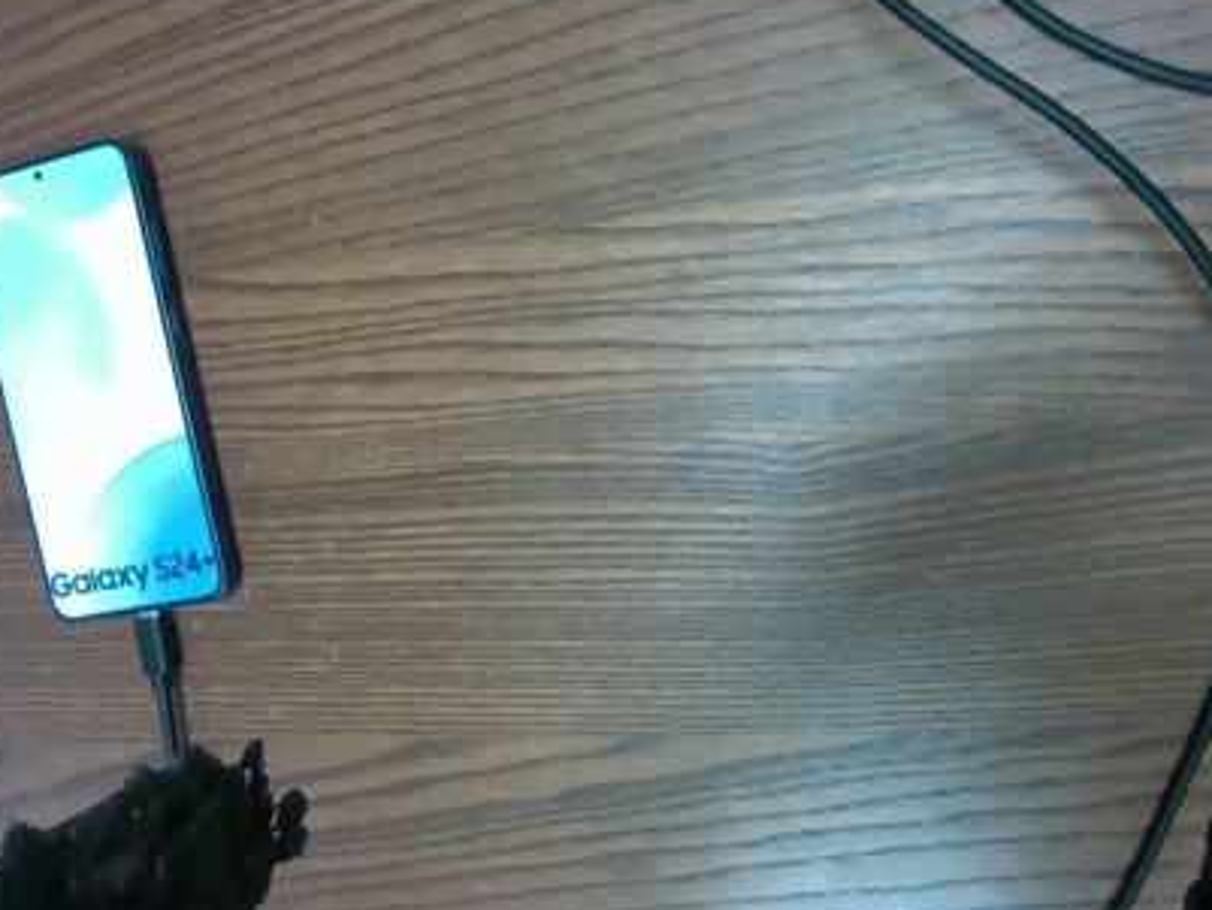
**What size is the phone along its longest edge? Reply in plain English.**
Measured along its longest side, the phone is about 6.2 in.

**Depth to the phone, please. Reply in plain English.**
The phone lies at roughly 13.1 in from the camera.

